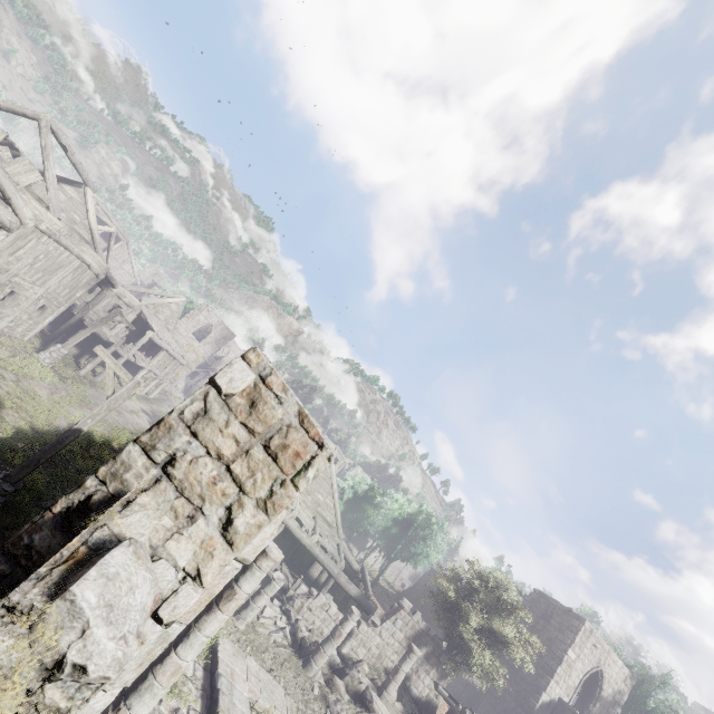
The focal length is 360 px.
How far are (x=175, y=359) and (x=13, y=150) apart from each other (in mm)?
19646

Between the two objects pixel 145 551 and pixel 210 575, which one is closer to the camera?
pixel 145 551

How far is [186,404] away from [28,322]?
2329cm

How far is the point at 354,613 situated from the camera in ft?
48.6

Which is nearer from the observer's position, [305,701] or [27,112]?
[305,701]

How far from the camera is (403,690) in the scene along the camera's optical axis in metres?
17.2

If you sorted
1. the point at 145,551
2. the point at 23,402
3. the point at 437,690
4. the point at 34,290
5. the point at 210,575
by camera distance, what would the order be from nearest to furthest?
the point at 145,551
the point at 210,575
the point at 23,402
the point at 437,690
the point at 34,290

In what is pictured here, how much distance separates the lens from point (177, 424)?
298 cm

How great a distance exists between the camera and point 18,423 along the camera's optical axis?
12.7 metres

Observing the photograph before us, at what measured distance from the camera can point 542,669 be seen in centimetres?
2248

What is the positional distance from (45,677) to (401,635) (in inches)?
816

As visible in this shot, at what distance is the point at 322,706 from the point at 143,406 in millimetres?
26464

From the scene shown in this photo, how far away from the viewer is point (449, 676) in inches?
719

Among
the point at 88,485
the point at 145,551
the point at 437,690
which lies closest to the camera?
the point at 145,551

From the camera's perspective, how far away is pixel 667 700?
24.8 metres

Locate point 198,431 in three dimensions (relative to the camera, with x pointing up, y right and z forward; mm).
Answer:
(-628, -1346, 3021)

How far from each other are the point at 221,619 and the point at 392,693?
12.5 metres

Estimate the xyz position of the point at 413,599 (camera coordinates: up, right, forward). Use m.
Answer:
(-23.13, 5.37, 34.03)

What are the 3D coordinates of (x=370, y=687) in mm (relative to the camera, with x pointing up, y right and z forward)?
(-13406, 565, 14469)

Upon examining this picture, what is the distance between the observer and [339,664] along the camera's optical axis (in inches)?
629

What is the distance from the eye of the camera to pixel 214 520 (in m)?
3.00

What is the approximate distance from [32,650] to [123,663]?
453 mm

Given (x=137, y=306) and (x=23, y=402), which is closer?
(x=23, y=402)
